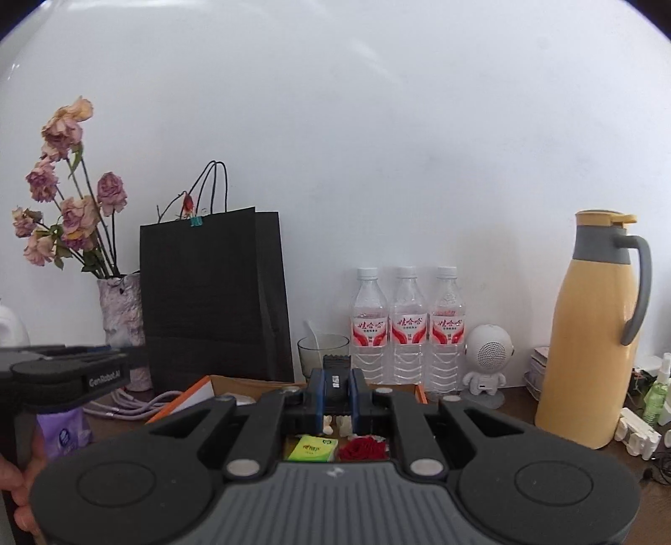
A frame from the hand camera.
Relative to the camera, pixel (169, 292) sits at a depth of 47 cm.
The green tissue pack at (313, 449) sits 35 cm from the camera.
The depth of pixel (373, 97) minus the depth of the yellow jug at (591, 336) comes out to 18 cm.
